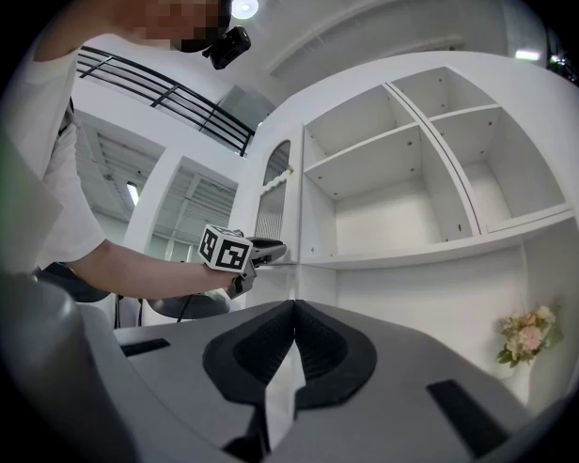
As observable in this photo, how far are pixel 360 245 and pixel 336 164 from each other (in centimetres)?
31.1

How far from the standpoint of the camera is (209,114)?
179.7 cm

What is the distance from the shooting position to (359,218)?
1.766ft

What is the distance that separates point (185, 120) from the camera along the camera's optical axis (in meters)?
1.525

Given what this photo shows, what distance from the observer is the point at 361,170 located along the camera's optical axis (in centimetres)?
43.7

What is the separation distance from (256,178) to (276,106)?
2984 millimetres

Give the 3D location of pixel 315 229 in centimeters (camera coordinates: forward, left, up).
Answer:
(46.9, -8.7, 0.6)

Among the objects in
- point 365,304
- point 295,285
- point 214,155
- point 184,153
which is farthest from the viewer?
point 214,155

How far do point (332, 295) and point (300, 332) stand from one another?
441 millimetres

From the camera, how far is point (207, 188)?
7.392 feet

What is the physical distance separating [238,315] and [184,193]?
310.6cm

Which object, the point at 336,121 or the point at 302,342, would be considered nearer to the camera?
the point at 302,342

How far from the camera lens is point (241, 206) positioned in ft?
4.900

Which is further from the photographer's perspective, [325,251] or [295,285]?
[325,251]

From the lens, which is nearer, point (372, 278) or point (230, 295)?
point (230, 295)

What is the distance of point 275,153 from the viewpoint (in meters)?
0.676

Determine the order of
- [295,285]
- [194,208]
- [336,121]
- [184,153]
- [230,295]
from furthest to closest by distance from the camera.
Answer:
[194,208] → [184,153] → [336,121] → [295,285] → [230,295]

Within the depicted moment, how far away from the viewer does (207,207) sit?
2797 millimetres

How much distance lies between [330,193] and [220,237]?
1.618 feet

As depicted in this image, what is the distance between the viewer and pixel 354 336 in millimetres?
58

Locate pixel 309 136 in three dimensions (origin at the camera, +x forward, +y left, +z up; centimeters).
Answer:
(59.5, -9.3, 45.2)

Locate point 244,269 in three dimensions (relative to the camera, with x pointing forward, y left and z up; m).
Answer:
(0.275, 0.090, -0.076)

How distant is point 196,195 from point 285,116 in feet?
6.862
